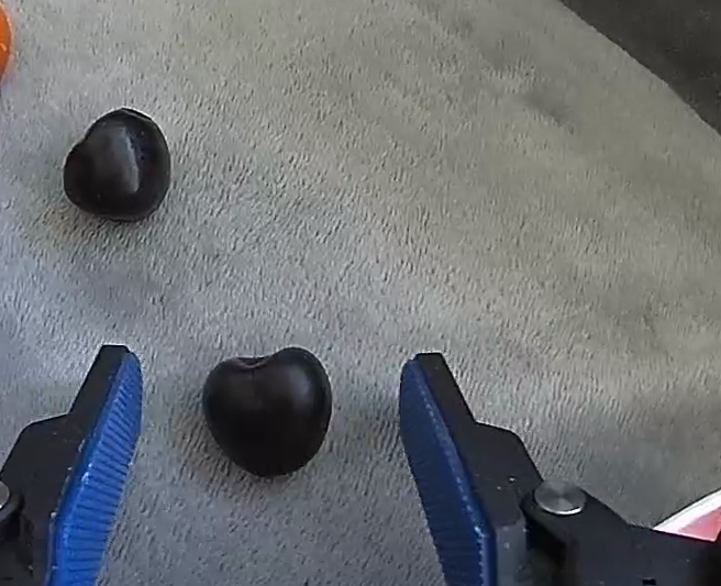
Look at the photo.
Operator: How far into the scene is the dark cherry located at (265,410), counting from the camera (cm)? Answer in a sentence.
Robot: I'd say 11.5cm.
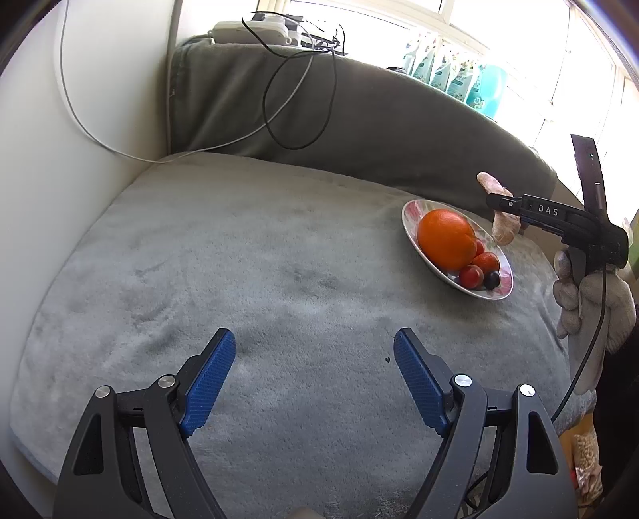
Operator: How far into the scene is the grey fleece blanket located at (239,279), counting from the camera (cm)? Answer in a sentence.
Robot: I'd say 20.1cm.
